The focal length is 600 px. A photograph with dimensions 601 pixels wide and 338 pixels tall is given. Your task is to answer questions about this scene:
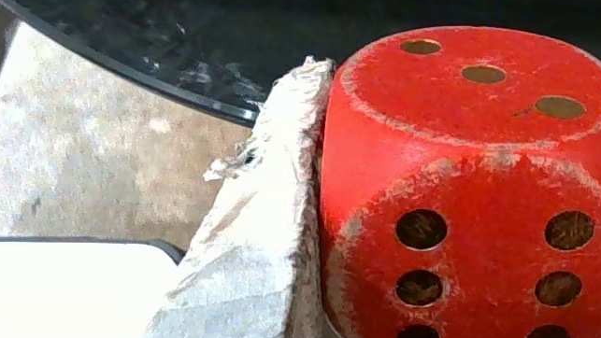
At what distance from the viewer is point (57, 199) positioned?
2.626ft

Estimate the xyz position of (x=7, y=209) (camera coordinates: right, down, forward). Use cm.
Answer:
(-34.7, 4.6, 81.1)

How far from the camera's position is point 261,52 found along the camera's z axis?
0.295 meters

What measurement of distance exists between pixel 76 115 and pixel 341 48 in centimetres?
61.9

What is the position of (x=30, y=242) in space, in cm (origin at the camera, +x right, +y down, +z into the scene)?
(-20.1, 5.4, 50.8)

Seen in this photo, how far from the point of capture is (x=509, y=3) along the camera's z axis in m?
0.275

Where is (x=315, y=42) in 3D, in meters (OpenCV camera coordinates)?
(0.007, -0.061, 0.291)

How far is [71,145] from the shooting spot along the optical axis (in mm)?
817

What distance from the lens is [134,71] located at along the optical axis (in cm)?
30.5

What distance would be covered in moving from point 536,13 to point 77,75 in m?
0.704

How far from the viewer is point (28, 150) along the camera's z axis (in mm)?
829

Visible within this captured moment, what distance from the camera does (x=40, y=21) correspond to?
326mm

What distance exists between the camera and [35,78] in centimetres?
85.8

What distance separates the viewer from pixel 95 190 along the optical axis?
79.3 cm
